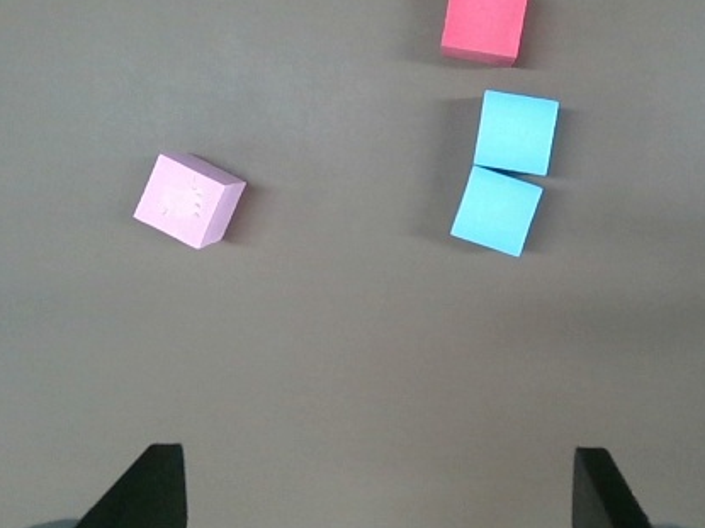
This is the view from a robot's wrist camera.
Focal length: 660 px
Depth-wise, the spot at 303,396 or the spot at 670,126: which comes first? The spot at 670,126.
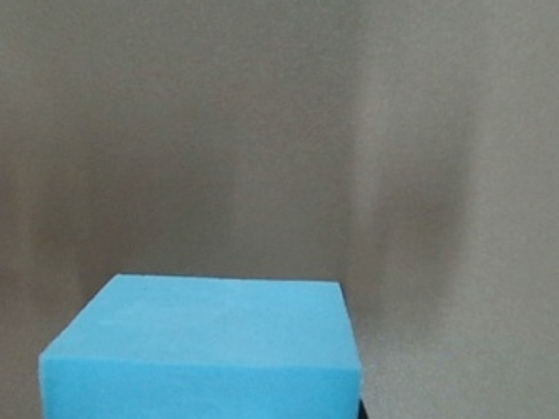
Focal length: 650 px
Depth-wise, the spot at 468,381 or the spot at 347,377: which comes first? The spot at 347,377.
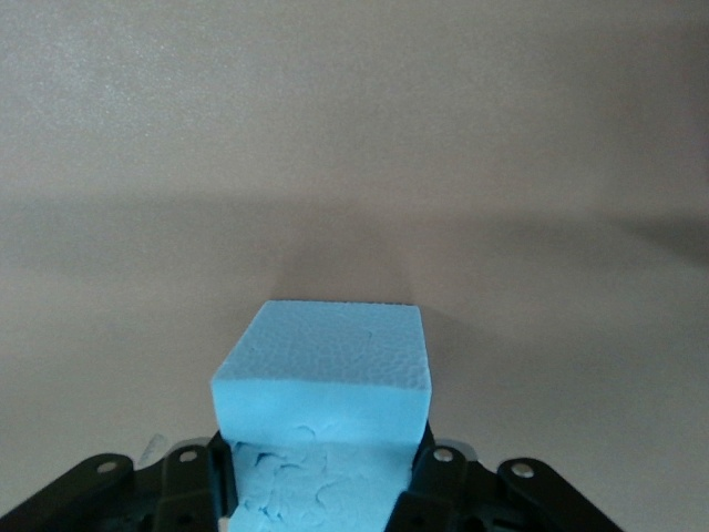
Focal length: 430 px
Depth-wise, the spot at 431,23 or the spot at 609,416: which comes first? The spot at 431,23.
